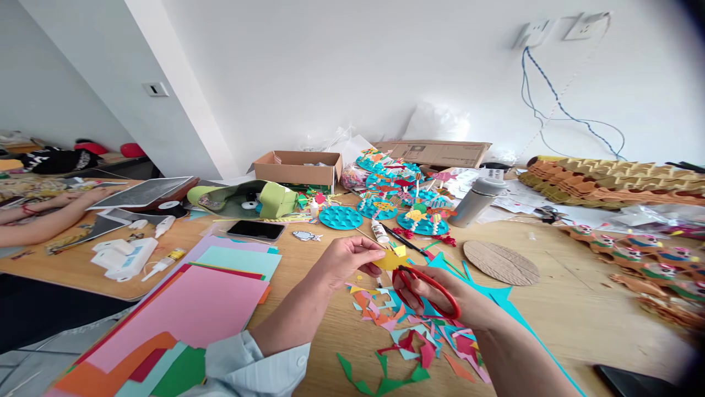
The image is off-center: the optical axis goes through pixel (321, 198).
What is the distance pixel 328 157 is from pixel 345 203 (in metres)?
0.313

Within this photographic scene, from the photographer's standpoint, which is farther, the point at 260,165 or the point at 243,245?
the point at 260,165

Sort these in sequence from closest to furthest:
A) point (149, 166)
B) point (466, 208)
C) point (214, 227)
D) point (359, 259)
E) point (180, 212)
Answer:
point (359, 259) < point (466, 208) < point (214, 227) < point (180, 212) < point (149, 166)

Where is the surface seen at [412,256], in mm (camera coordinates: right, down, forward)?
(238, 203, 452)

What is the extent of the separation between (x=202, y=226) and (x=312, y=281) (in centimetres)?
53.7

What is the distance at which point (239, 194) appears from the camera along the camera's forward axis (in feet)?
2.222

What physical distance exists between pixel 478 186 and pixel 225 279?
0.699 meters

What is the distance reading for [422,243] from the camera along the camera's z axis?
48.8 centimetres

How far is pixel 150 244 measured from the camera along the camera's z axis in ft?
1.614

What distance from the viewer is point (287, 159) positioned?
0.828 metres

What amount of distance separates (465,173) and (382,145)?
0.452m

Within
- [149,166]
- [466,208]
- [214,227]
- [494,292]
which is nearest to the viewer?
[494,292]

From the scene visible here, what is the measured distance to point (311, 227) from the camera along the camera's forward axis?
0.564 metres

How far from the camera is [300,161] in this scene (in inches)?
32.66

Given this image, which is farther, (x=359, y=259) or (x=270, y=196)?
(x=270, y=196)

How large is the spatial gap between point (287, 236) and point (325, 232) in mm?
118

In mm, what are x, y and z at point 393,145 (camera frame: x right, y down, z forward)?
(380, -370, 918)

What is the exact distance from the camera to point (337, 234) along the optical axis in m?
0.530

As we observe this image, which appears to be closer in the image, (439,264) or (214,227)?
(439,264)

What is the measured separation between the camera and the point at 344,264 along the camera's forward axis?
0.756 ft

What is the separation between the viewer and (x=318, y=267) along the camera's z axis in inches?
9.48

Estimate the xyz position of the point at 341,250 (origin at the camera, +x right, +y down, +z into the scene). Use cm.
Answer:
(2.9, 10.4, 25.4)

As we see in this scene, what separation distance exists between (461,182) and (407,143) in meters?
0.355
